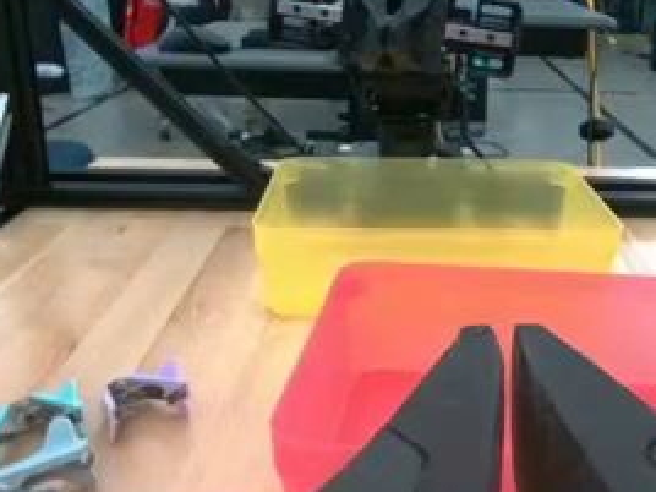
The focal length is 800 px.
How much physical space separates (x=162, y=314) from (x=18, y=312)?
9.9 cm

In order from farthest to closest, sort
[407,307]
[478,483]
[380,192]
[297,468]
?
[380,192] → [407,307] → [297,468] → [478,483]

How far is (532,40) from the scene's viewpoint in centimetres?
118.3

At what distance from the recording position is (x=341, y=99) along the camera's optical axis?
1.26 metres

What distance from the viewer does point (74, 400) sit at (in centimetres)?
42.5

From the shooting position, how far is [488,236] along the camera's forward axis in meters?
0.52

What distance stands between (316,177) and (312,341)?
1.103ft

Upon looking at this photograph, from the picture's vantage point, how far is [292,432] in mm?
331

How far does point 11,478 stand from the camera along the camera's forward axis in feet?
1.24

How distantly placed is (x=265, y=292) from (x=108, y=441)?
6.24 inches

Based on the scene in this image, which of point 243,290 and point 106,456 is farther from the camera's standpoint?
point 243,290

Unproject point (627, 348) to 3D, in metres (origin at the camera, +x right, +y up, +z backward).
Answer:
(0.176, -0.060, -0.448)

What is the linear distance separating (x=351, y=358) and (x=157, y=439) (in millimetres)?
114

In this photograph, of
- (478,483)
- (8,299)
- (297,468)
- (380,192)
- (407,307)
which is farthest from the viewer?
(380,192)

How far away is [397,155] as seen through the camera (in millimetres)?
740

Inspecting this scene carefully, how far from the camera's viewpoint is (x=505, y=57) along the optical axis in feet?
1.88

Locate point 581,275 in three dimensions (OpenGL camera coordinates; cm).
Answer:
(14.6, -1.7, -44.1)

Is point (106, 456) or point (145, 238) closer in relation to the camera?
point (106, 456)

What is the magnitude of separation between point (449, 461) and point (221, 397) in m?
0.41

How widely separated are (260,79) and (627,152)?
3.19m

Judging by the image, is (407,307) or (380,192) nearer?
(407,307)

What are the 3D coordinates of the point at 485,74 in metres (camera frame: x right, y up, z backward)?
(0.119, 0.129, -0.583)

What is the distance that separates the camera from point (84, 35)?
722mm
